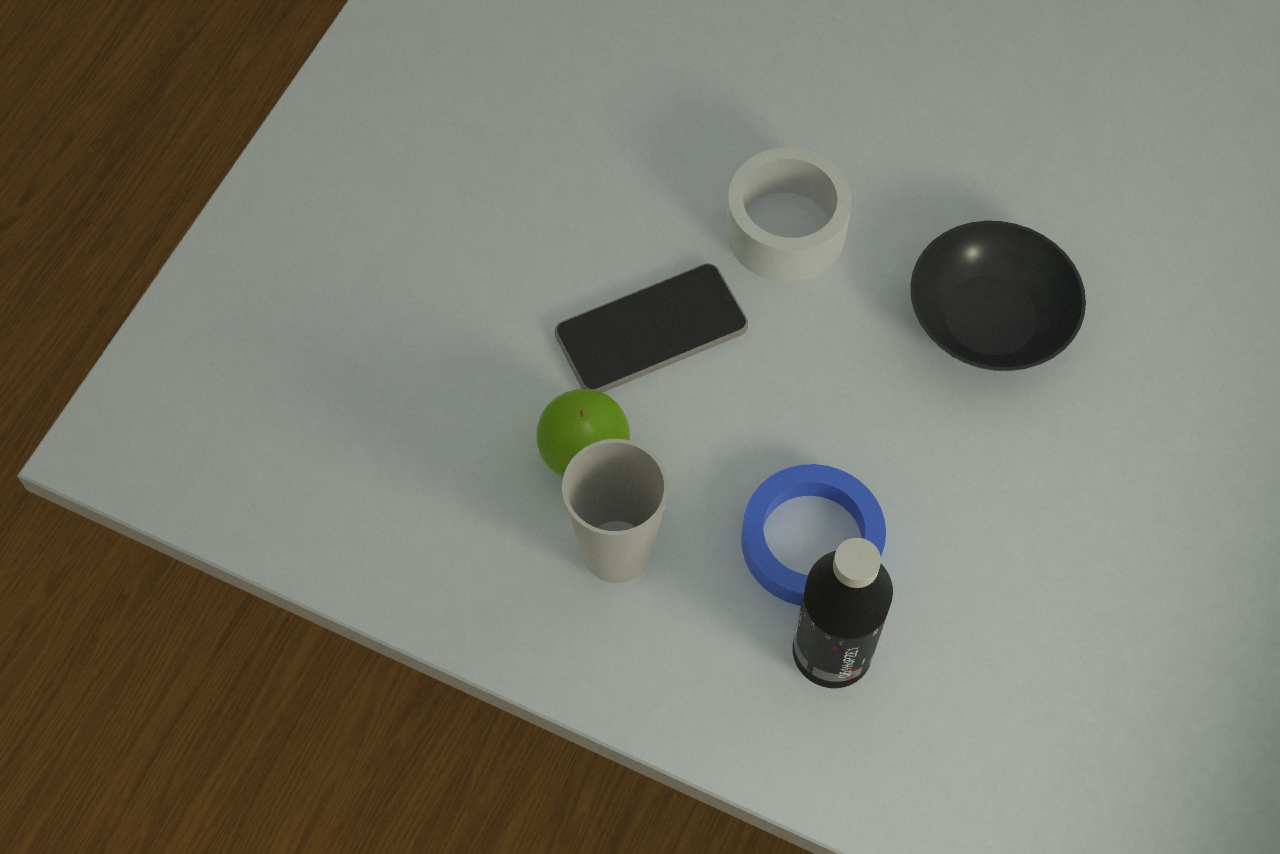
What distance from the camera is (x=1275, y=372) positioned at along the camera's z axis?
1.439 meters

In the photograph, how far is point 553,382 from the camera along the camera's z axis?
1433 mm

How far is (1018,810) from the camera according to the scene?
1278mm

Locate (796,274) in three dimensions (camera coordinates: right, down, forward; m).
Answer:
(0.126, -0.123, 1.467)

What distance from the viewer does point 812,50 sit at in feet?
5.195

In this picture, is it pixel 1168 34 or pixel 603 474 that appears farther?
pixel 1168 34

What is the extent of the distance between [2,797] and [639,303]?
0.993 meters

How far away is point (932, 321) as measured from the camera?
1.443 meters

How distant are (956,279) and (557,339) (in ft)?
1.071

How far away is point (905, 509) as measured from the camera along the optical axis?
4.541ft

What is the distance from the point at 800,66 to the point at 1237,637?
0.605 meters

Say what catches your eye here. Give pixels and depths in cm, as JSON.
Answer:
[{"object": "bottle", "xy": [842, 614], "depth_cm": 120.5}]

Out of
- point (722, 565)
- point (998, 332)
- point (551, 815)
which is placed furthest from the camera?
point (551, 815)

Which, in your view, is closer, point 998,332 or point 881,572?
point 881,572

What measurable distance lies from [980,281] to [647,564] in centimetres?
36.7

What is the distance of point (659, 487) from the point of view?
4.222 ft

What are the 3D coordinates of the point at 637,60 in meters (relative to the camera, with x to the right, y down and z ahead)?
(-0.002, -0.318, 1.578)

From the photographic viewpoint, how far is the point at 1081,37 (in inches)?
62.62
